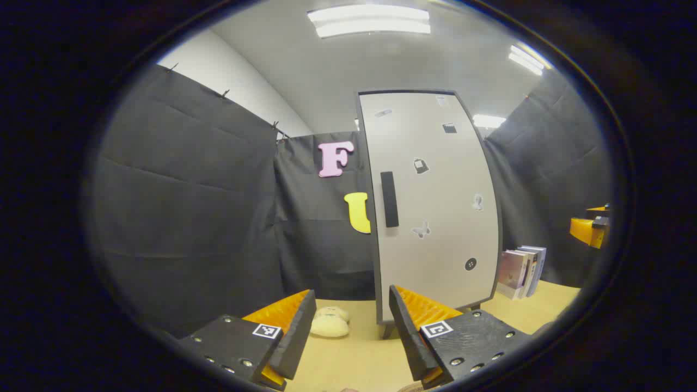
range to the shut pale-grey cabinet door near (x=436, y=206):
41.9 cm.
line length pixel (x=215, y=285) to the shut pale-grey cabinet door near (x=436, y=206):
99.0 cm.
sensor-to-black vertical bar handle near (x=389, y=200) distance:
44.8 cm.
